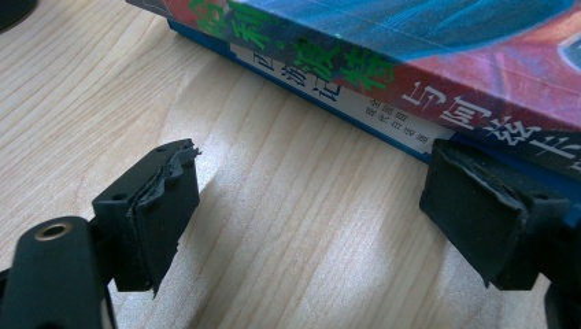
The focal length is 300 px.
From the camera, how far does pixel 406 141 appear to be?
0.335 ft

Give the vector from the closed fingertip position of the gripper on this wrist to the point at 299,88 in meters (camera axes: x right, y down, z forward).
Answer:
(-0.006, -0.031, 0.001)

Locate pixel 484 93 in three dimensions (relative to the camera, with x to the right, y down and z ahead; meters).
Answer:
(0.042, -0.015, 0.064)

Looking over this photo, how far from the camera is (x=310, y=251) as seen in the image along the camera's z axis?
94 mm

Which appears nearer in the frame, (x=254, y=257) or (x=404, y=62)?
(x=404, y=62)

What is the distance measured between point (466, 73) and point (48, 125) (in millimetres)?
141

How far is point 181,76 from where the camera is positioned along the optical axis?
0.406 ft

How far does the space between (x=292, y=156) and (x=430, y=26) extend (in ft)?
0.191

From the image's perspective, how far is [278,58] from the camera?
85mm

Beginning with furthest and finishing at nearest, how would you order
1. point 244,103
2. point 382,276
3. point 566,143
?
point 244,103 > point 382,276 > point 566,143

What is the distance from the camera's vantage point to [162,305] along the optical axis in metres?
0.088

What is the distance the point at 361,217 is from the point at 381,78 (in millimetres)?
46

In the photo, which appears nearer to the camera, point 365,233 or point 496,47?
point 496,47

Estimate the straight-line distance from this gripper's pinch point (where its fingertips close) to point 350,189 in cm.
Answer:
1.5

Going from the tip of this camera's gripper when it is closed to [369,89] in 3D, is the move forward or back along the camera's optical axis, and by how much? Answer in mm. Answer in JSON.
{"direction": "back", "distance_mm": 33}

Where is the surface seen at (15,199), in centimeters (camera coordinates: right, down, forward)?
(-9.4, 1.2, 10.1)

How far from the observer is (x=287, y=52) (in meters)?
0.082

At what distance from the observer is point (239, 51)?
0.116 metres

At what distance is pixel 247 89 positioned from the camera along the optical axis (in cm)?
12.1

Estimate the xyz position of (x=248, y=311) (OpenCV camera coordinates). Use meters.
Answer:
(-0.012, 0.043, 0.087)

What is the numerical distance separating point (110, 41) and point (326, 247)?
0.422ft

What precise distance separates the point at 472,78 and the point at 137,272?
85mm

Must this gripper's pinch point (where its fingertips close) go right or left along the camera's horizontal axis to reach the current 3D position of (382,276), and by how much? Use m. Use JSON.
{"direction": "right", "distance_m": 0.019}

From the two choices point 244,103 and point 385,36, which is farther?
point 244,103

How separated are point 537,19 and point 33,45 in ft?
0.604

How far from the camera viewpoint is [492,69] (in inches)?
2.58

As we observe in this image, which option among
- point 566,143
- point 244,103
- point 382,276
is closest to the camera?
point 566,143
